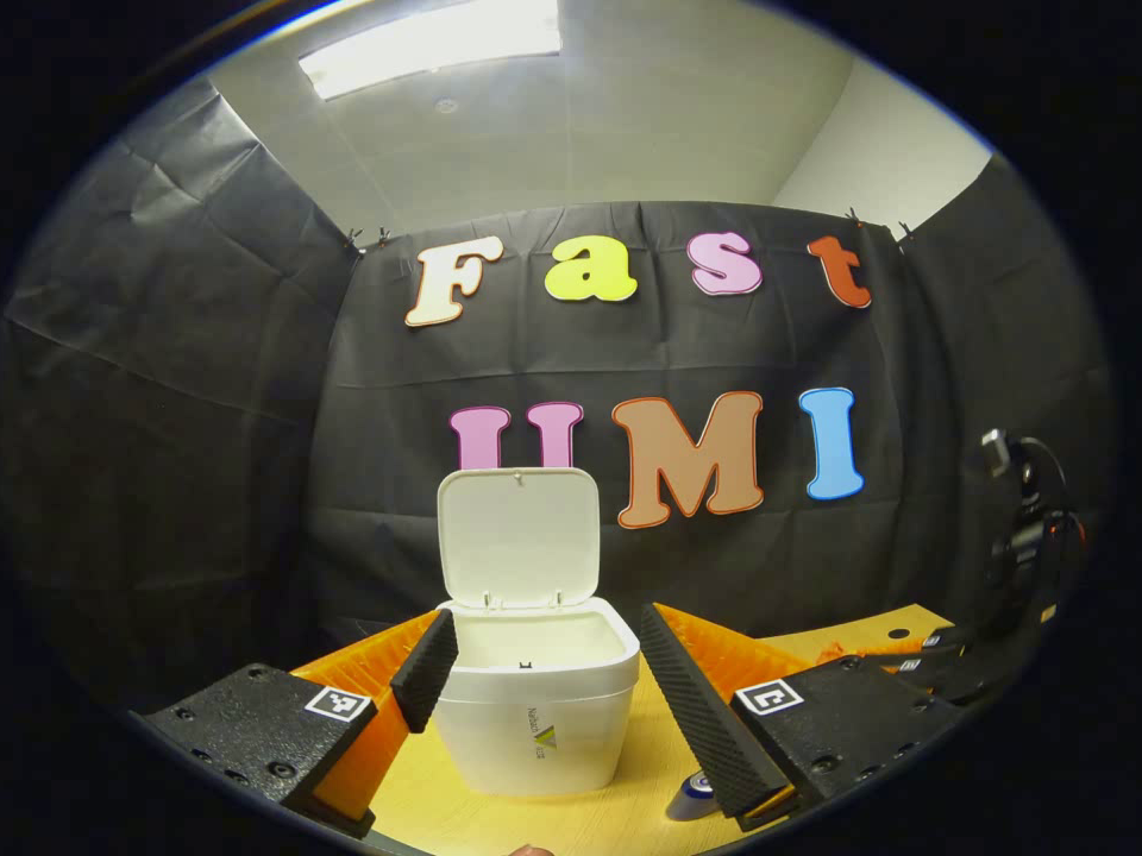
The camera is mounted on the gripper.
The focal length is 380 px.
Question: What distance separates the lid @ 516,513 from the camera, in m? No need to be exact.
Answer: It's 0.42 m away.

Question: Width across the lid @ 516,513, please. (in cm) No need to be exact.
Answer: About 19 cm, judging by the image.

